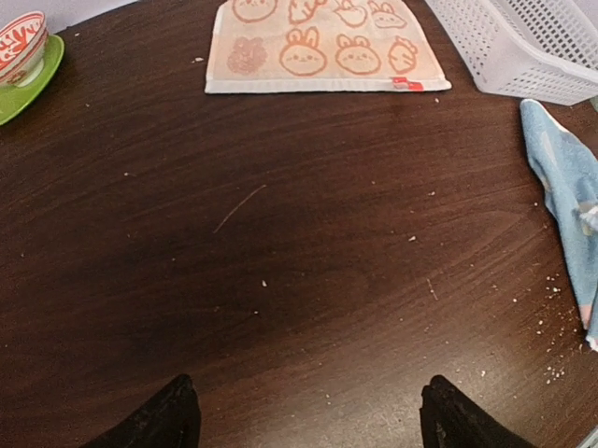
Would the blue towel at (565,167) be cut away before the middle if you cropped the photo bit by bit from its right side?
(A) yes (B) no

(A) yes

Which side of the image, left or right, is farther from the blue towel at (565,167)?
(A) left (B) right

(A) left

